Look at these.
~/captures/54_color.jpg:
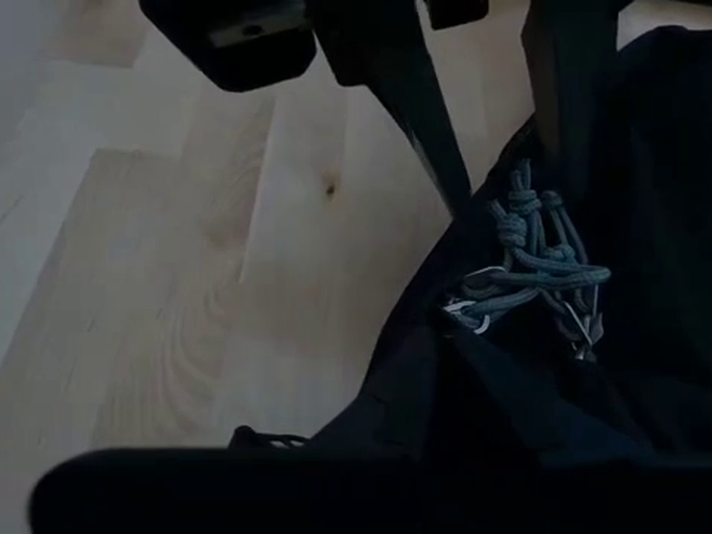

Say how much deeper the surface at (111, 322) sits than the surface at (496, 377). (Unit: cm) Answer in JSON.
{"answer_cm": 14.0}
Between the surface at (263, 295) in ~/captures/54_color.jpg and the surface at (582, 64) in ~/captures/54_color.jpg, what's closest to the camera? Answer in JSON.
{"answer": "surface at (582, 64) in ~/captures/54_color.jpg"}
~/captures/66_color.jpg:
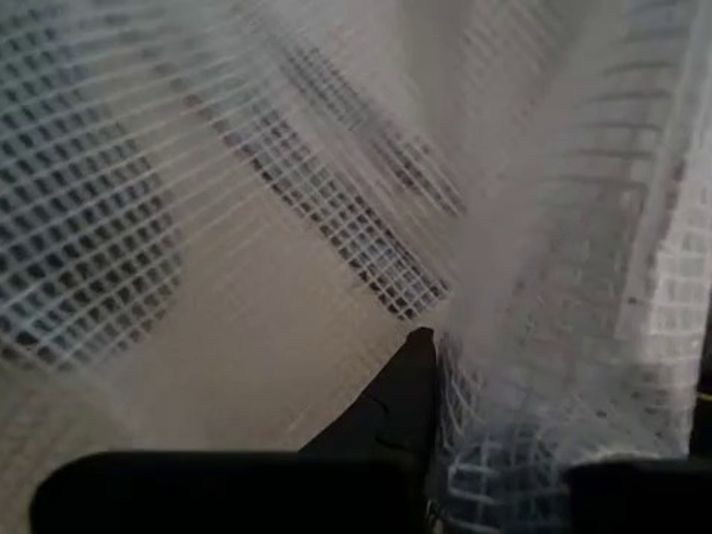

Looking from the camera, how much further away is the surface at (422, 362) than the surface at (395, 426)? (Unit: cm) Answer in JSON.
{"answer_cm": 2.2}
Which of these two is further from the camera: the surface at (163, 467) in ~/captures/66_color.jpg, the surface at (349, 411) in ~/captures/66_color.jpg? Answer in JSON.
{"answer": "surface at (349, 411) in ~/captures/66_color.jpg"}
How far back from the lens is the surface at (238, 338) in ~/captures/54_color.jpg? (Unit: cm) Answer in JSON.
{"answer_cm": 21.7}
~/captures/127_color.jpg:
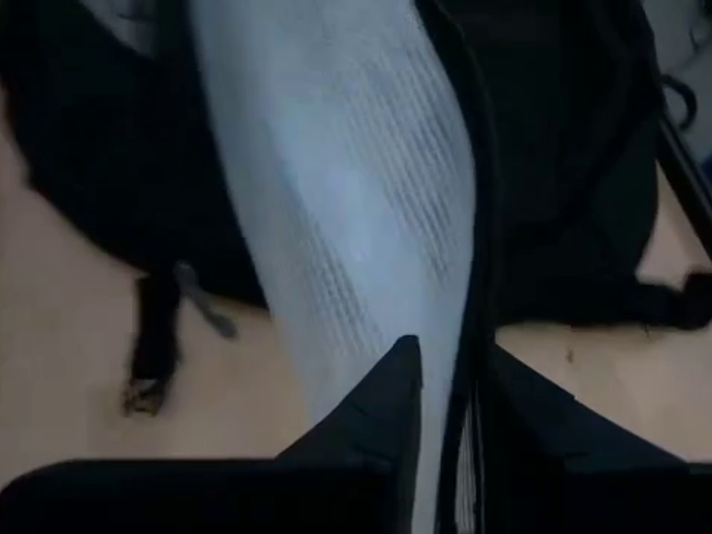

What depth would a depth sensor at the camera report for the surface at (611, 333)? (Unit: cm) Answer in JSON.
{"answer_cm": 34.8}
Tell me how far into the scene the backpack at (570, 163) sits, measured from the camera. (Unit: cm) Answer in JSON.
{"answer_cm": 29.8}
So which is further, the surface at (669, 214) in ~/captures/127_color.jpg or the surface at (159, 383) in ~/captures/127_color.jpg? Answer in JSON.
{"answer": "surface at (669, 214) in ~/captures/127_color.jpg"}
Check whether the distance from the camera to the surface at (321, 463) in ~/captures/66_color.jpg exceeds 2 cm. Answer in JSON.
{"answer": true}
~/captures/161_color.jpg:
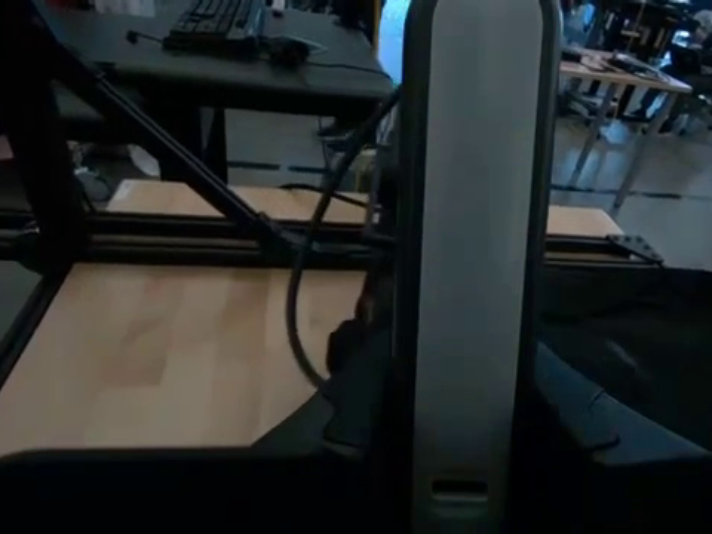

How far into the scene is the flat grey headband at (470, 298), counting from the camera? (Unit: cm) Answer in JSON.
{"answer_cm": 6.9}
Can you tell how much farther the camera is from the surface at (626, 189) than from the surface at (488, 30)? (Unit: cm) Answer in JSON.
{"answer_cm": 279.1}
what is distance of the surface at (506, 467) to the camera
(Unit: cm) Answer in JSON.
{"answer_cm": 7.3}
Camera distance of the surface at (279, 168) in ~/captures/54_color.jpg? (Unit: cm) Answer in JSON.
{"answer_cm": 26.5}
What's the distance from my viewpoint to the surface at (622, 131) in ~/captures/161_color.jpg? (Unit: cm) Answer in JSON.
{"answer_cm": 373.7}
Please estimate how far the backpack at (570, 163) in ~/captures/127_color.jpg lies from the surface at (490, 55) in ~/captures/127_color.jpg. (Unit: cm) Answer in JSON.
{"answer_cm": 10.8}
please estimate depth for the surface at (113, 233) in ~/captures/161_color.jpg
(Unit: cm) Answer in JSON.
{"answer_cm": 56.7}
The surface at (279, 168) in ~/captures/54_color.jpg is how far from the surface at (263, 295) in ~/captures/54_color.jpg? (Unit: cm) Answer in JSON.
{"answer_cm": 7.7}
